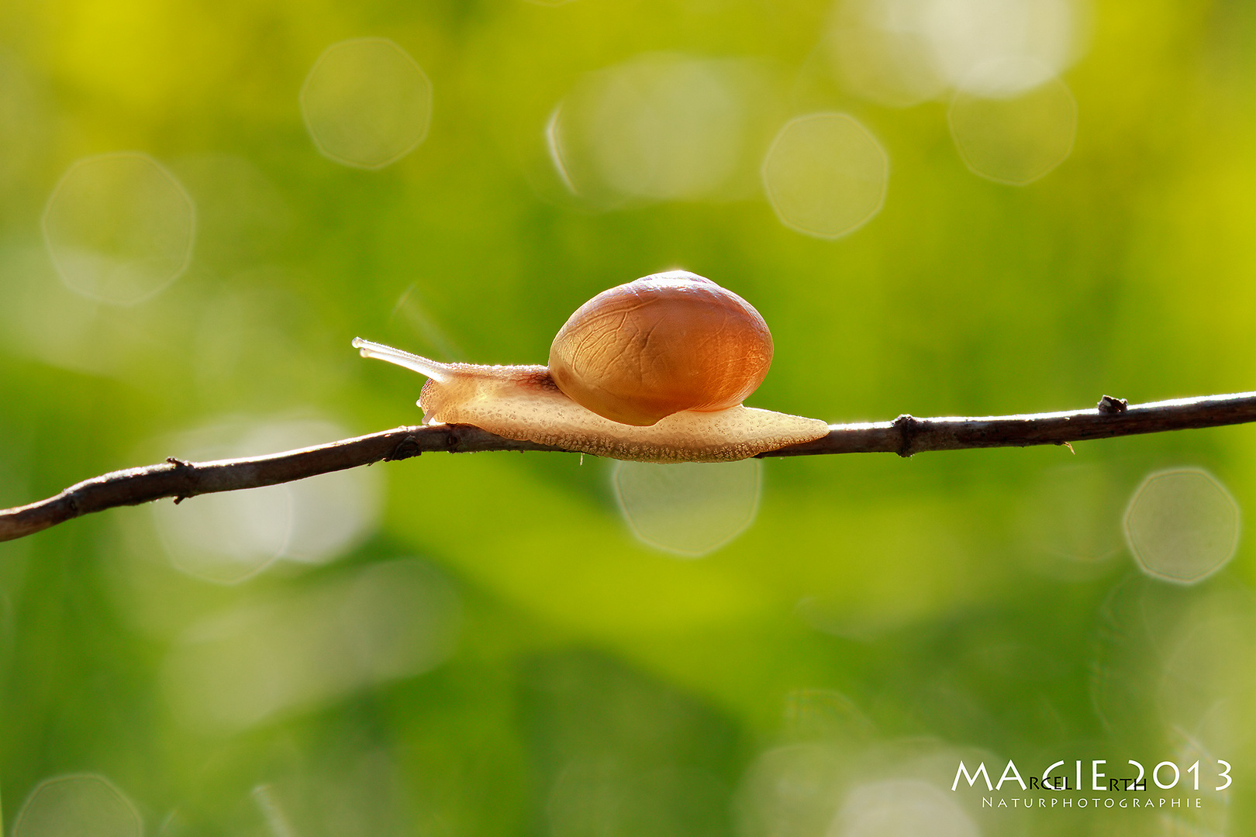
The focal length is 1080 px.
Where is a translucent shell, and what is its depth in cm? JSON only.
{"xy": [662, 349], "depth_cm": 9.1}
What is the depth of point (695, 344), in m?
0.091
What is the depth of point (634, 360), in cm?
9.1
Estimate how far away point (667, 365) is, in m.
0.091
